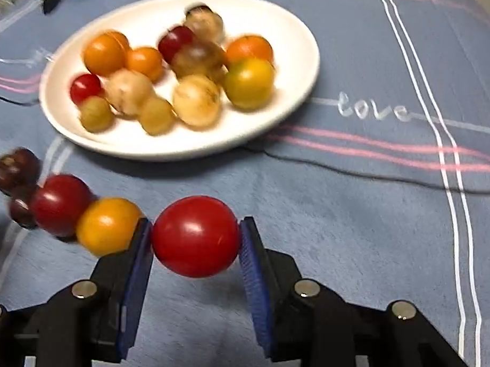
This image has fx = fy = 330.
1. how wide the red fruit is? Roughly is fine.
3 cm
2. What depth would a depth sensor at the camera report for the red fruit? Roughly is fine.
11 cm
